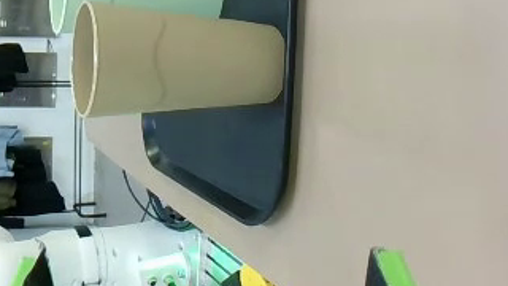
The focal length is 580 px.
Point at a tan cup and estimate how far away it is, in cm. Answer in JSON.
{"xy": [181, 64], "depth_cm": 40.8}
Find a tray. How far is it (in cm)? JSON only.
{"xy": [243, 162], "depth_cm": 51.8}
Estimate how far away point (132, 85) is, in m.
0.395
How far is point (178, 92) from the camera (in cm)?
41.8
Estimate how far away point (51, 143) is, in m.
4.291
